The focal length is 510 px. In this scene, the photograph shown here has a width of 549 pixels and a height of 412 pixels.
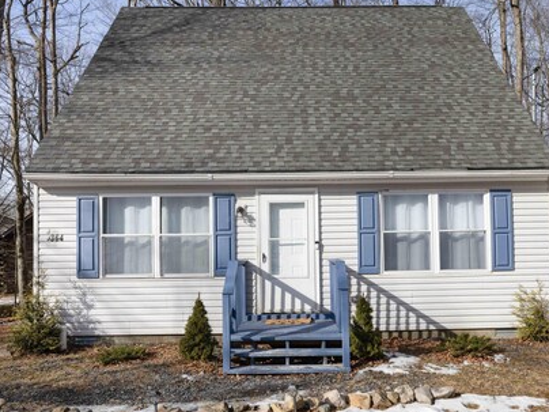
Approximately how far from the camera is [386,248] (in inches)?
310

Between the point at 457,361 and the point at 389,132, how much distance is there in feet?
12.7

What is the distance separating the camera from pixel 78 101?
9.42m

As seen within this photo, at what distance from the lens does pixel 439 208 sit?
7880 millimetres

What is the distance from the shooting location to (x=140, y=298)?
798 cm

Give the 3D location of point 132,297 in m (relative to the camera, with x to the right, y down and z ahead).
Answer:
(-2.16, 1.40, 7.99)

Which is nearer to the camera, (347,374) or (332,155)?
(347,374)

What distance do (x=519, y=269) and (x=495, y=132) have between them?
2.30 meters

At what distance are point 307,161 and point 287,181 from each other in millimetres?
469

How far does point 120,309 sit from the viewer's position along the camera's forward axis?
7.98m

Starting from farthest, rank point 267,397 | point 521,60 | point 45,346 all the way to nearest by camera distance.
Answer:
point 521,60
point 45,346
point 267,397

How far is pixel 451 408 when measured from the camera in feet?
15.2

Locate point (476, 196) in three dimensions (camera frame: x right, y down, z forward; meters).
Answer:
(3.17, -0.15, 7.85)

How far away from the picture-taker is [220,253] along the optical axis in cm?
796

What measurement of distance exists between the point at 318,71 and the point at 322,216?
11.5 feet

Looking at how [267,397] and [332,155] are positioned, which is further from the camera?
[332,155]

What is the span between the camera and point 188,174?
785cm

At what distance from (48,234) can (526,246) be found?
735 centimetres

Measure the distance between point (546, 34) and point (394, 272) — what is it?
18.6 m

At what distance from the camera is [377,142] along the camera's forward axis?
27.1 feet

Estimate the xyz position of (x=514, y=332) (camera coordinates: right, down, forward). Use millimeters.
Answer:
(3736, 1967, 7643)

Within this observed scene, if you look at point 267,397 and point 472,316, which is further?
point 472,316

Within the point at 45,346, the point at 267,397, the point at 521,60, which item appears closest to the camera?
the point at 267,397
